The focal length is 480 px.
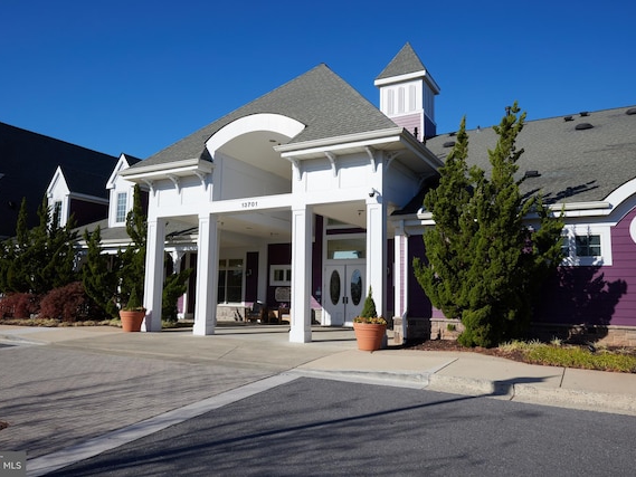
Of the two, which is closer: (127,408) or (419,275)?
(127,408)

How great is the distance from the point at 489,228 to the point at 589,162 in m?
5.40

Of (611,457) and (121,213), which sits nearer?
(611,457)

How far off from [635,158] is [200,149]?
41.1 feet

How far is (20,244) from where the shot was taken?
19782 millimetres

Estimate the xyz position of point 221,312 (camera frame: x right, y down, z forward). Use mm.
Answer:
(-4406, 3377, 22070)

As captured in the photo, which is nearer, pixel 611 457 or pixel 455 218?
pixel 611 457

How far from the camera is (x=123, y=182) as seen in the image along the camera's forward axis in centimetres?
2338

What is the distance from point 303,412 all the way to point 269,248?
15147 millimetres

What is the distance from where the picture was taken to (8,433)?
17.5ft

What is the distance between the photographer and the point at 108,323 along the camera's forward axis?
56.8ft

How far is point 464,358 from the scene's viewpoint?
1020cm

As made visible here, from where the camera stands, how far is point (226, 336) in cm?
1414

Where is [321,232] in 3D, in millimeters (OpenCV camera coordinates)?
(129, -226, 19618)

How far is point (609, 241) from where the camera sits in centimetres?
1155

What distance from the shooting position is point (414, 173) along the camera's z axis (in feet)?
48.4

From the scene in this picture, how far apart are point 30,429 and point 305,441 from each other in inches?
126

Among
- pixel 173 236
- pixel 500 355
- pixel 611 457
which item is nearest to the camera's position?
pixel 611 457

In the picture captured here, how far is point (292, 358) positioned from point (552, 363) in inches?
201

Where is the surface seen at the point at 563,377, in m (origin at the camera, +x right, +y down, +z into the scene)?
(4.10, 2.32, 8.20)

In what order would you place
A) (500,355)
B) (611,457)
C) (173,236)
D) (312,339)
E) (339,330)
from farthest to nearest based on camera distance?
(173,236) → (339,330) → (312,339) → (500,355) → (611,457)

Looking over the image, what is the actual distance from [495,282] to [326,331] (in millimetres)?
7158

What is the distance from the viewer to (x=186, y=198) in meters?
15.6
